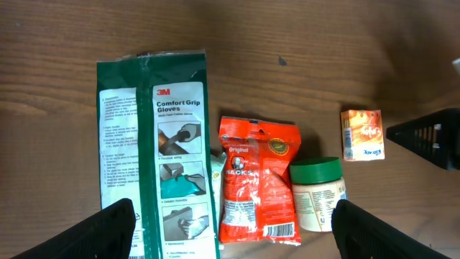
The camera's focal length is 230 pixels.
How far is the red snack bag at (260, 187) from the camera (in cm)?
29.7
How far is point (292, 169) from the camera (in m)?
0.300
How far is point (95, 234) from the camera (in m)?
0.074
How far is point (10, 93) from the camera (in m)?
0.274
